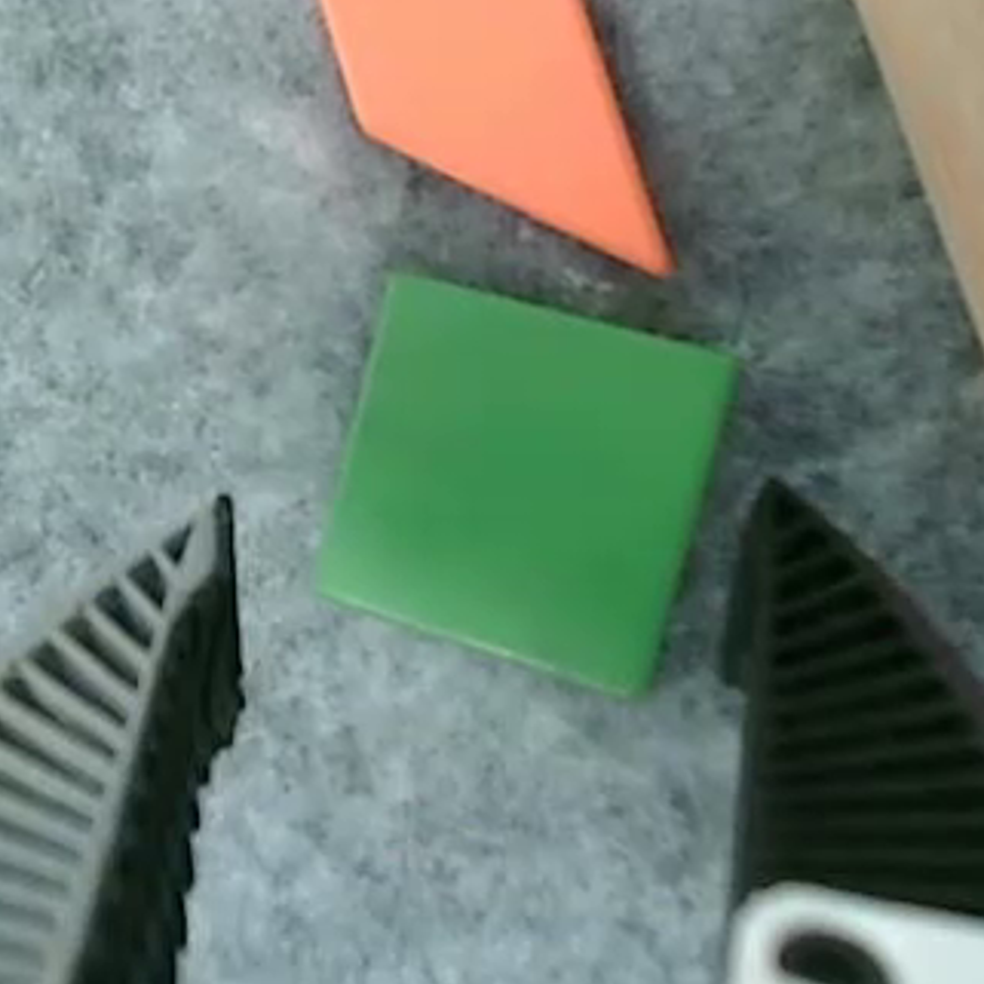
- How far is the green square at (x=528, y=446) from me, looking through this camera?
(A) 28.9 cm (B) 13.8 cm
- B
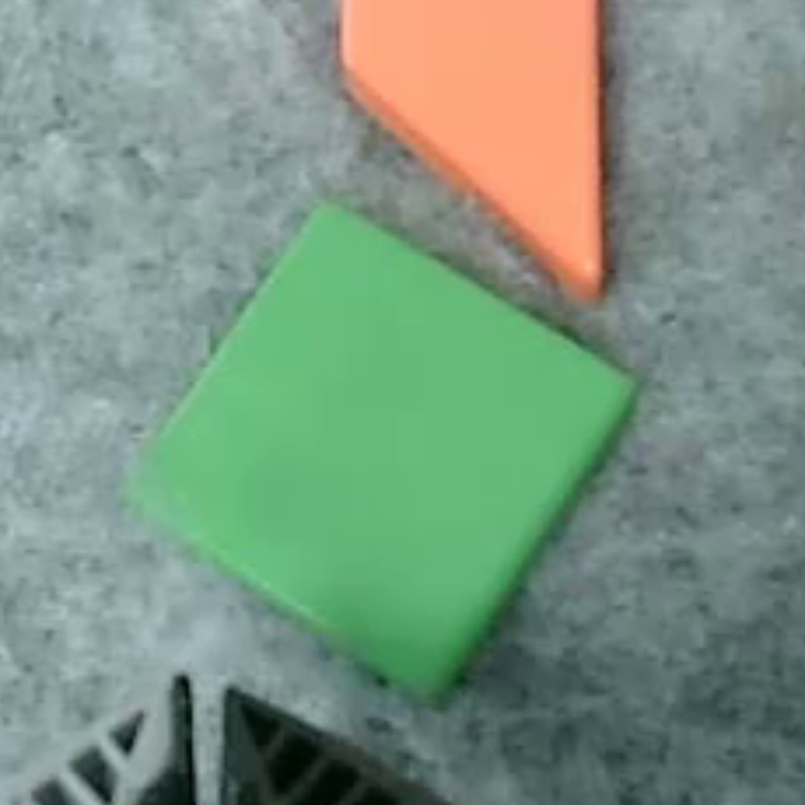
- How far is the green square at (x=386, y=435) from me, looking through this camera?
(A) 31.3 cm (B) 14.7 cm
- B
